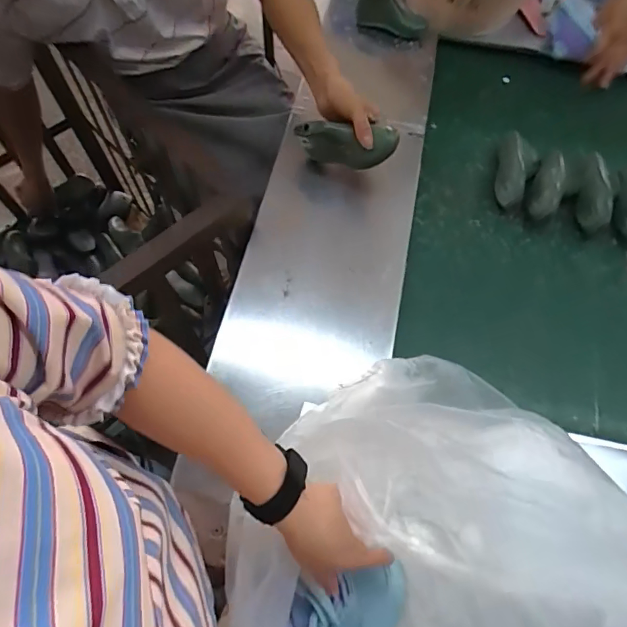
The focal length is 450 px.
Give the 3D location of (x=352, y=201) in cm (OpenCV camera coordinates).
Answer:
(6.4, -18.5, 74.4)

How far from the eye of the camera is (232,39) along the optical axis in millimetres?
949

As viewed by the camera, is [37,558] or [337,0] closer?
[37,558]

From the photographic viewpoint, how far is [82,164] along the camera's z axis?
1.745 metres

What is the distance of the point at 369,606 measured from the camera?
47.2 cm

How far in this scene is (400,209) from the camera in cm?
74.1

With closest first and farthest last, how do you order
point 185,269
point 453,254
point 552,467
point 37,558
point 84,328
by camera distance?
point 37,558, point 84,328, point 552,467, point 453,254, point 185,269

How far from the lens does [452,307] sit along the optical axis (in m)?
0.696

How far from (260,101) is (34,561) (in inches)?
36.63

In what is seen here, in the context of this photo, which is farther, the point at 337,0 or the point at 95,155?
the point at 95,155

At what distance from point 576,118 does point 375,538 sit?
902 mm

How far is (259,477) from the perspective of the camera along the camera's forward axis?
37.1 cm

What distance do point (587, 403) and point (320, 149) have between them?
1.829ft

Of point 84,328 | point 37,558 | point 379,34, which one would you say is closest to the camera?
point 37,558

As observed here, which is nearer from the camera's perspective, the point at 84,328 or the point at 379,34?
the point at 84,328

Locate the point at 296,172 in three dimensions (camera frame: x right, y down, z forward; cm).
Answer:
(-2.8, -23.8, 75.9)

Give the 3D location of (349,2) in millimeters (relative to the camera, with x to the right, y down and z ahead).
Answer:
(77, -668, 965)

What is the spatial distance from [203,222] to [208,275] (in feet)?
1.959

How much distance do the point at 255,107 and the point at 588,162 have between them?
0.639 meters

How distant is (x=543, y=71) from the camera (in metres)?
0.902

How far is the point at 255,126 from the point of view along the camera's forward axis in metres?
0.880

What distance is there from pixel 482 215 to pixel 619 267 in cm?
23.6

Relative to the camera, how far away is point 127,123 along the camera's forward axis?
2.942 feet
